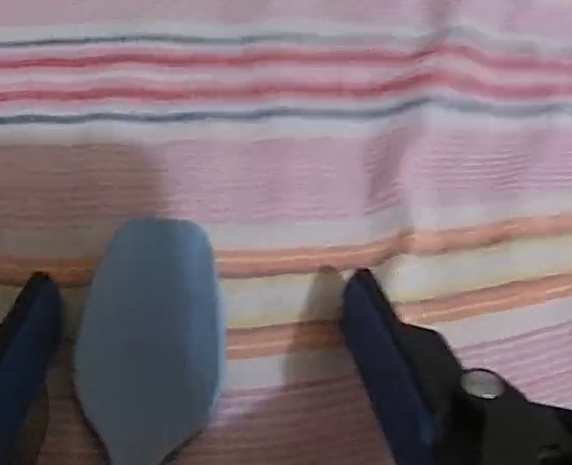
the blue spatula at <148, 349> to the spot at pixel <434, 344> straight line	5.8 cm
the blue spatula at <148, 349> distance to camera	11.1 cm
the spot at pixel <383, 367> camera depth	9.6 cm
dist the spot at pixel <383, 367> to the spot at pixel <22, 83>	12.7 cm
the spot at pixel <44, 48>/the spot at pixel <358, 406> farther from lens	the spot at pixel <44, 48>
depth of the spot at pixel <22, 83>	14.2 cm
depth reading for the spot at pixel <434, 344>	9.3 cm
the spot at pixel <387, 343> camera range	9.7 cm
